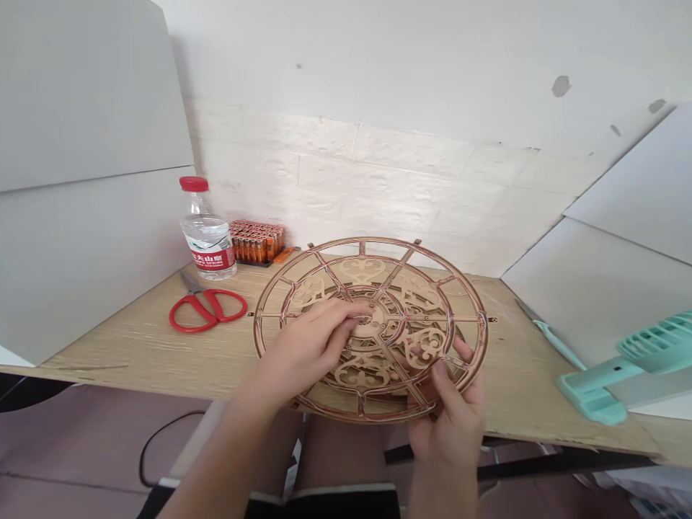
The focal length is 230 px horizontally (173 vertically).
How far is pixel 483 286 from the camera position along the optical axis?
525mm

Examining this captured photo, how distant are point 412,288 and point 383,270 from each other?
4.3 cm

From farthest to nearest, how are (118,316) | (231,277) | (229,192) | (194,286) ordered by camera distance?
(229,192)
(231,277)
(194,286)
(118,316)

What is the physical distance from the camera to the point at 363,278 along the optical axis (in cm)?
27.9

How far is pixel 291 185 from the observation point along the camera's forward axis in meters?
0.458

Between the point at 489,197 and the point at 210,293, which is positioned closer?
the point at 210,293

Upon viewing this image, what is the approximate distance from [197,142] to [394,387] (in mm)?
591

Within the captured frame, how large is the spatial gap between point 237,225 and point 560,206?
664mm

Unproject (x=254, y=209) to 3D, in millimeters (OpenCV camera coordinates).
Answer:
(-203, -148, 507)

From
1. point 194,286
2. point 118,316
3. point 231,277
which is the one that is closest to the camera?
point 118,316

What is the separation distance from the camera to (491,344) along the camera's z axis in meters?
0.367

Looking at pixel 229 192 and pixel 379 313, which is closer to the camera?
pixel 379 313

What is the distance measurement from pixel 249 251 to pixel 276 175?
20.5 centimetres

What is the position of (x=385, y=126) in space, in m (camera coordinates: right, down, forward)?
(0.066, -0.293, 0.378)

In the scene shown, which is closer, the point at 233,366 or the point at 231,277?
the point at 233,366

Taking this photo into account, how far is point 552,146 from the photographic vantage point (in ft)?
1.251

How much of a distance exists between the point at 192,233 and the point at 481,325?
422mm

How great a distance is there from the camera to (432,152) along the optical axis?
400mm

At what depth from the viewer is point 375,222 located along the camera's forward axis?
1.651ft

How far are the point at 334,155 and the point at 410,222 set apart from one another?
0.232 meters

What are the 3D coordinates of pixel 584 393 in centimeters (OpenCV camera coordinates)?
(30.9, 23.0, 29.1)

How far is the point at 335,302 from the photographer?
23.0cm

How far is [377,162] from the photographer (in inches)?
16.43
